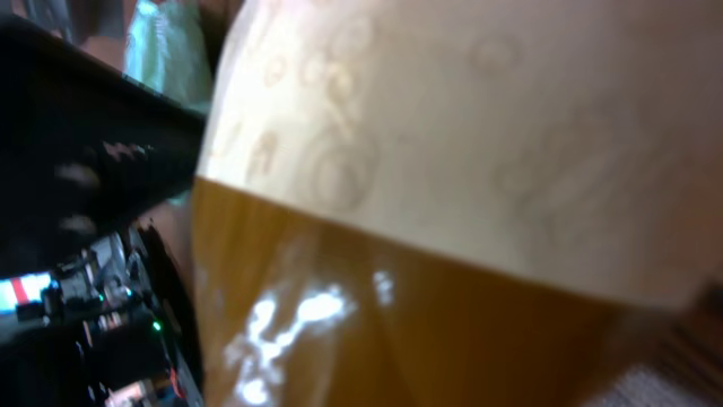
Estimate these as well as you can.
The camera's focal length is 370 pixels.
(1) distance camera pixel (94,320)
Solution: Estimated at 35.4 centimetres.
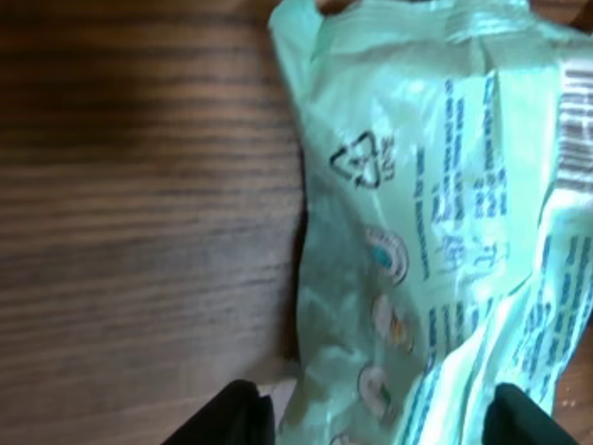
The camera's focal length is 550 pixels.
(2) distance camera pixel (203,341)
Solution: Estimated at 14.2 centimetres.
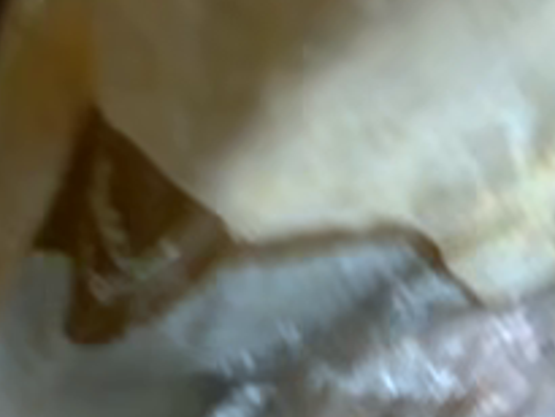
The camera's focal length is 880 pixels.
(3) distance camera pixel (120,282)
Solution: Estimated at 8.9 centimetres.
